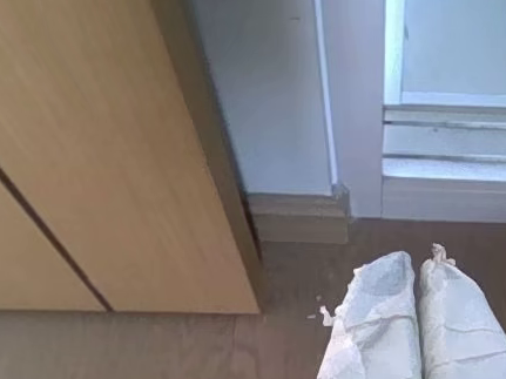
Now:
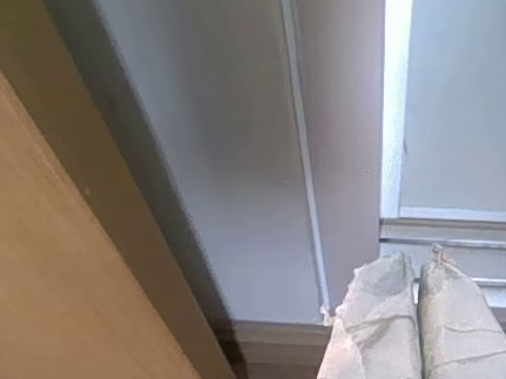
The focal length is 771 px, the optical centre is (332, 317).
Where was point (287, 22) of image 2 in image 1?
out of view
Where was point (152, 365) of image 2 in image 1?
[178, 187]
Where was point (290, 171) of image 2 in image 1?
[302, 7]
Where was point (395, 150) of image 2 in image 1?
[396, 28]
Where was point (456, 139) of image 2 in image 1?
[453, 33]
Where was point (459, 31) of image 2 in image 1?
out of view
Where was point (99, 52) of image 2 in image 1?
out of view
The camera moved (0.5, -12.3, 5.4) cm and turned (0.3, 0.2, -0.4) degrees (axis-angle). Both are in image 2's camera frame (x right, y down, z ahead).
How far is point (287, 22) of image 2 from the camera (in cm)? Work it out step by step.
Match in image 1: out of view, so can't triangulate
Estimated depth ≈ 37.6 cm
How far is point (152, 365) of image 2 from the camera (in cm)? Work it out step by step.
Match in image 1: (178, 187)
Lens distortion: small
Without the rotation = (178, 187) rotated by (-0.3, -0.2, 0.4) degrees = (176, 190)
Shift in y = 190 - 365 = -175 px
Pixels from centre = 190 - 317 = -127 px
Depth = (focal length × move down - pixels from centre × move ahead) / shift = (771 × (-12.3) - (-127) × 5.4) / (-175) = (-9483.3 - (-685.8)) / (-175) = -8797.5 / (-175) = 50.3 cm
